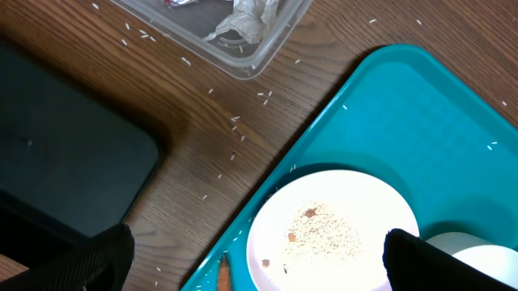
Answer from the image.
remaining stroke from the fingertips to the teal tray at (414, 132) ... 18.5 centimeters
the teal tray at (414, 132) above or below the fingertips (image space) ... above
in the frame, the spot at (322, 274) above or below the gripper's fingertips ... below
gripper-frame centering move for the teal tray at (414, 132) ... 16.5 centimeters to the right, then 3.8 centimeters down
